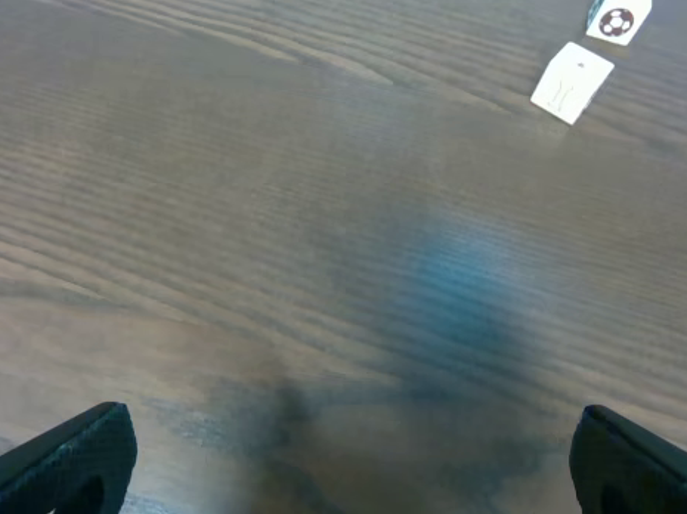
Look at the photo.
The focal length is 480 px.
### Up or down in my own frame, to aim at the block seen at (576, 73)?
up

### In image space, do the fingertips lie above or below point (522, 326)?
below

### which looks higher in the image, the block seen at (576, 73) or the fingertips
the block seen at (576, 73)

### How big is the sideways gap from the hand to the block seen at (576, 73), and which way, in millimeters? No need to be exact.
131 to the right

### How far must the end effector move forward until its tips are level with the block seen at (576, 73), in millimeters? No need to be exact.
223

